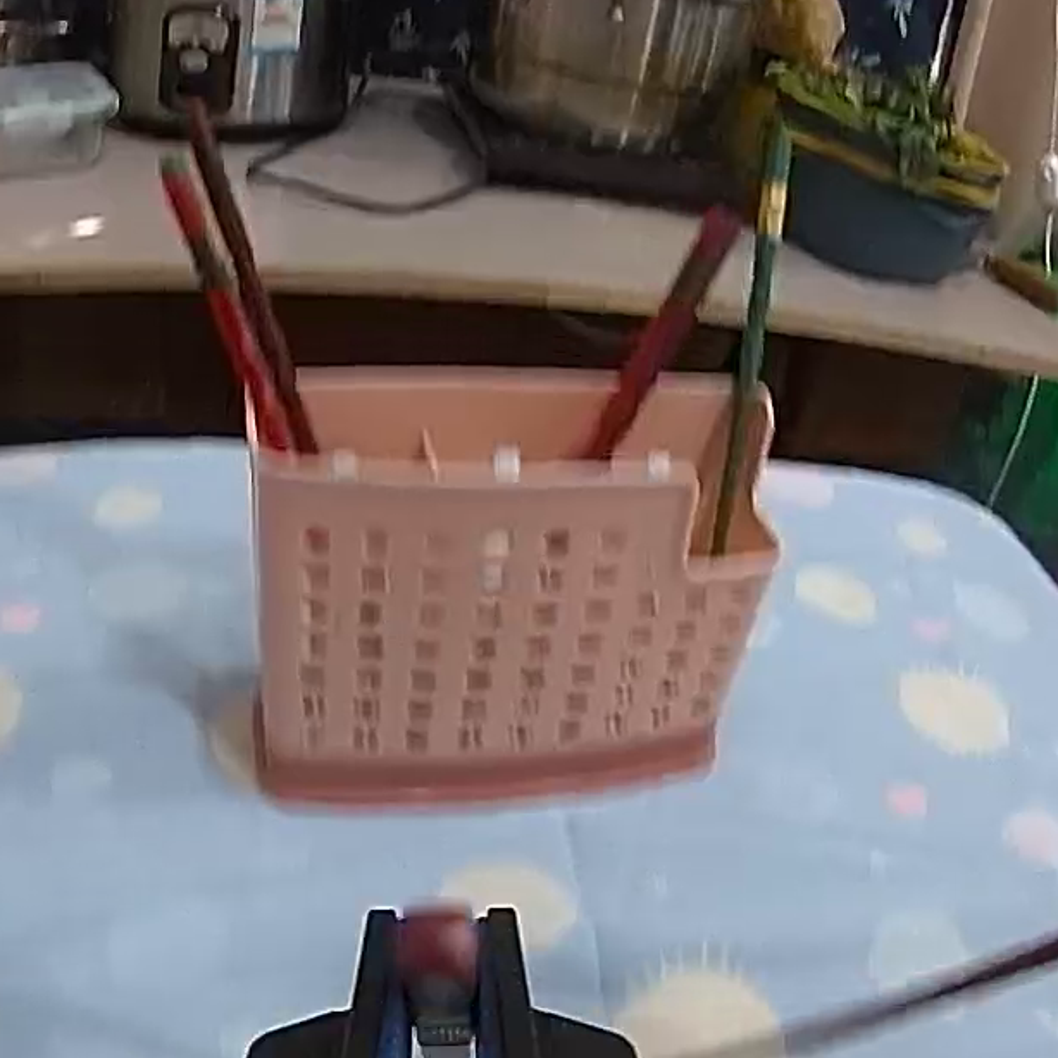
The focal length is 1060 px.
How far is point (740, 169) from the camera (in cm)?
91.2
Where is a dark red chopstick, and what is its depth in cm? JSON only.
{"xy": [719, 224], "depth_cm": 33.8}
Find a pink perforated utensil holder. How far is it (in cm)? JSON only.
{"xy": [481, 614], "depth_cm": 34.8}
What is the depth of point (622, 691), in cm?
38.8
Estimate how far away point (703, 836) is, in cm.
39.9
